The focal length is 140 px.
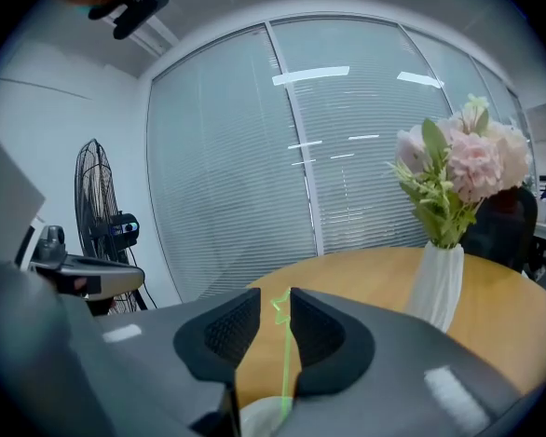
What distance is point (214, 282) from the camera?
85.2 centimetres

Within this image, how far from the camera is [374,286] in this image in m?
0.346

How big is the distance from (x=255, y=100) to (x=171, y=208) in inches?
33.54

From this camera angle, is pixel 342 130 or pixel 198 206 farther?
pixel 198 206

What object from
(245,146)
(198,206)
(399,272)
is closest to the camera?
(399,272)

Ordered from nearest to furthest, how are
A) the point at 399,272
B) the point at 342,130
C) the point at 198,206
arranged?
1. the point at 399,272
2. the point at 342,130
3. the point at 198,206

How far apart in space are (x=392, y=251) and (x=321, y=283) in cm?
39.3

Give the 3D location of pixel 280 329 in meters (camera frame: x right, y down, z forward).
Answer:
(0.018, 0.262, 0.282)

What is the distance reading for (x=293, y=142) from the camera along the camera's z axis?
0.640 meters

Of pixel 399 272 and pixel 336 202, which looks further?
pixel 336 202

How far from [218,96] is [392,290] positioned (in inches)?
48.24

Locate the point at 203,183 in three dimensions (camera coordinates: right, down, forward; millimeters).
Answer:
(-407, -207, 764)

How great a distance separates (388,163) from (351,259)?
0.510m

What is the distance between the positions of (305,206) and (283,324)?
0.512m

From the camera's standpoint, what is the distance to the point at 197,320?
5.5 cm

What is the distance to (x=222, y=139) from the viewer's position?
0.705 meters

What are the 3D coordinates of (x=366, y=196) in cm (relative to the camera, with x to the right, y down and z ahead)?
(45.6, -10.9, 60.6)

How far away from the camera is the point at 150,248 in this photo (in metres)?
0.826

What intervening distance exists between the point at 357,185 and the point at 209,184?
0.789 m

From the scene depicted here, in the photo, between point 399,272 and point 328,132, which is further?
point 328,132

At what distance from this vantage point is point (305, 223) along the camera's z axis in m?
0.686

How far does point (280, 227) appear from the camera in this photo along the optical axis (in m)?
0.713

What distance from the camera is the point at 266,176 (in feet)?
2.265
